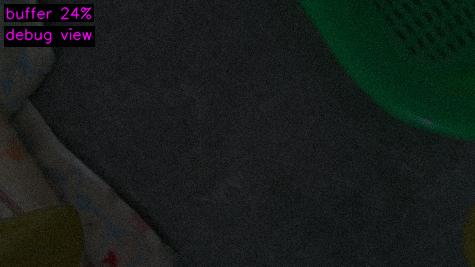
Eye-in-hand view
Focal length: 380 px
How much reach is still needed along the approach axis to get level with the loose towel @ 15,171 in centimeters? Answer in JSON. {"value_cm": 12.4}
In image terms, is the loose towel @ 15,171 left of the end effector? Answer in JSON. {"value": true}
